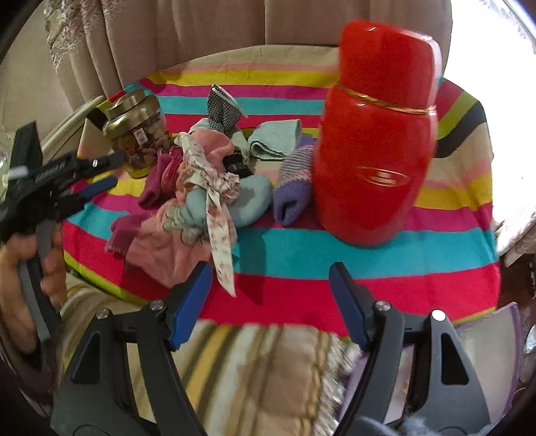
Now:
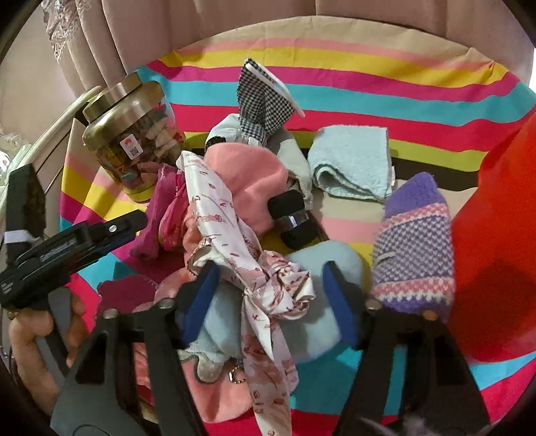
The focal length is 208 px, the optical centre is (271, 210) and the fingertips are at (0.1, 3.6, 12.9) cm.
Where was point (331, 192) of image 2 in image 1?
[261, 157]
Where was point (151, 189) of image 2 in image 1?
[150, 166]
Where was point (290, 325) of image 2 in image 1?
[231, 206]
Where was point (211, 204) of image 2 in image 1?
[194, 150]
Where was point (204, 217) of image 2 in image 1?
[192, 156]
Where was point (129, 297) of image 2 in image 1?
[135, 223]
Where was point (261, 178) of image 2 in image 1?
[219, 147]
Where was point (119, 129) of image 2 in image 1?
[132, 125]
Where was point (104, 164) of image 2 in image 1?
[117, 148]
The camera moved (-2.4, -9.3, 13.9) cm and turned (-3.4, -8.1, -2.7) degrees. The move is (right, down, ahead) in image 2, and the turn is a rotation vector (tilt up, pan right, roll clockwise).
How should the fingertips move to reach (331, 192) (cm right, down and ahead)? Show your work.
Match in image 1: (261, 157)
Lens distortion: small
Corrected for the turn = (261, 157) rotated by (3.4, 8.1, 2.7) degrees = (293, 144)
Parallax in y = 144 - 192 = -48 px
Pixels from centre = 144 - 210 = -66 px
Depth = (focal length * move down - pixels from centre * move ahead) / parallax = (208 * (-9.3) - (-66) * 13.9) / (-48) = (-1934.4 - (-917.4)) / (-48) = -1017 / (-48) = 21.2 cm
Right of the camera: about 6.3 cm
Down from the camera: about -1.9 cm
From the fingertips = (right, down, depth) - fingertips = (6.3, -1.9, 21.2) - (0.1, 3.6, 12.9) = (6.2, -5.5, 8.3) cm
Between the fingers? no
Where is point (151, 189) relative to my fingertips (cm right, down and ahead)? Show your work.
Match in image 1: (150, 166)
Lens distortion: too large to triangulate
Depth: about 25.8 cm
Right of the camera: about -17.1 cm
Down from the camera: about -3.0 cm
From the fingertips = (right, down, depth) - fingertips = (-17.1, -3.0, 25.8) - (0.1, 3.6, 12.9) = (-17.2, -6.6, 12.9) cm
Between the fingers? no
